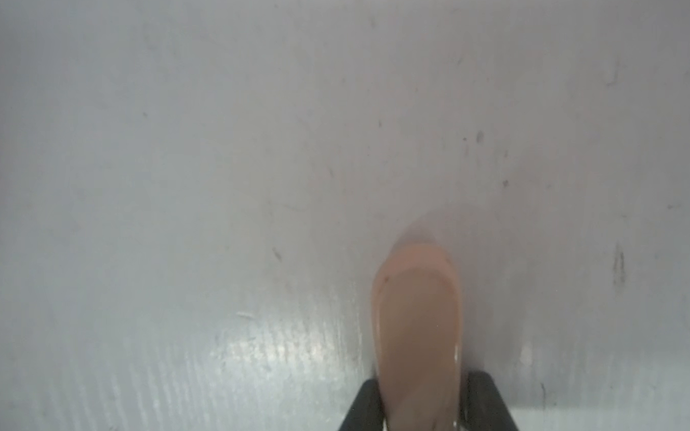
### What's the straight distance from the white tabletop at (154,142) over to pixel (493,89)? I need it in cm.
8.4cm

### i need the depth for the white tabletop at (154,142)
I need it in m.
0.092m

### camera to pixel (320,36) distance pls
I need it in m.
0.080m

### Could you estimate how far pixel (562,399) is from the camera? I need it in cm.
9.4cm

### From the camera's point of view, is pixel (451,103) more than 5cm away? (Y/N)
Y

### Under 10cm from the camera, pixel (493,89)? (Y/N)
Y

